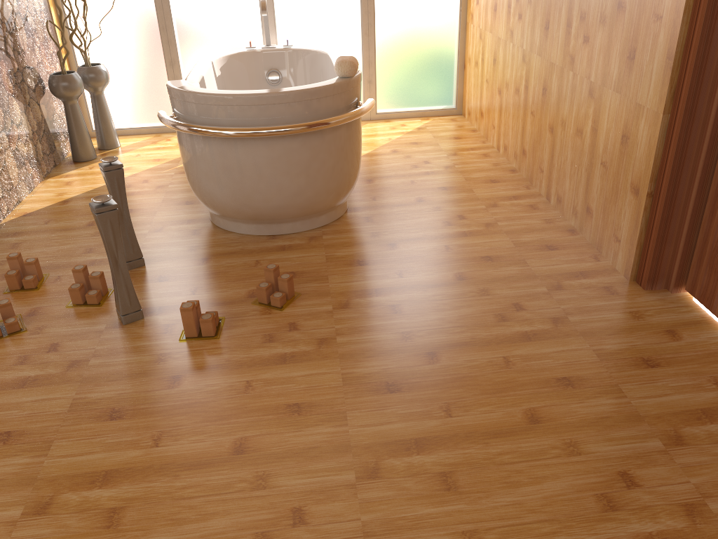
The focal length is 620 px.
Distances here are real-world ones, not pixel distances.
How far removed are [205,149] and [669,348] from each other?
193 cm

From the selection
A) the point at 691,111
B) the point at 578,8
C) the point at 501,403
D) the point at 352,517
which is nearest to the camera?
the point at 352,517

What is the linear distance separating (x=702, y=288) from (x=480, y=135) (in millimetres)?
2238

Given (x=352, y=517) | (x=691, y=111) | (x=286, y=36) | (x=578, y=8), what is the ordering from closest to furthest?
(x=352, y=517) → (x=691, y=111) → (x=578, y=8) → (x=286, y=36)

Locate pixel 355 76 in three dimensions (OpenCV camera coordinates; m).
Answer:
(-0.01, -0.83, 2.69)

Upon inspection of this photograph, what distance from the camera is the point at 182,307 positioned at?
2142 mm

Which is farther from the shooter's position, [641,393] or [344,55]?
[344,55]

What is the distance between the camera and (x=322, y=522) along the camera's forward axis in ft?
4.89

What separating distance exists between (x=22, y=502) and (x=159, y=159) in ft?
9.05

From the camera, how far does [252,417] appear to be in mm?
1820

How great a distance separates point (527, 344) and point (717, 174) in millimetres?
860

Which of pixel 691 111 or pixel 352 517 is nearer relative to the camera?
pixel 352 517

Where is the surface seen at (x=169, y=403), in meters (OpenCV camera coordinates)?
(-0.58, 0.41, 1.89)

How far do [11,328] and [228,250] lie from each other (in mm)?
914

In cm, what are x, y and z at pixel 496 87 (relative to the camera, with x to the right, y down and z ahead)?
(85, -113, 385)

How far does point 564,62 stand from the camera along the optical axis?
2.85 meters

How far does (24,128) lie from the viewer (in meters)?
3.45

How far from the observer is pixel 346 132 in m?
2.73

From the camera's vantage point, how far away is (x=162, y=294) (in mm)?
2470

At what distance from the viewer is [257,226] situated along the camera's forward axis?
290cm

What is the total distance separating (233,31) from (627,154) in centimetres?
295

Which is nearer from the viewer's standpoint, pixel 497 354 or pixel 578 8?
pixel 497 354

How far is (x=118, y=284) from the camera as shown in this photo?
222 centimetres
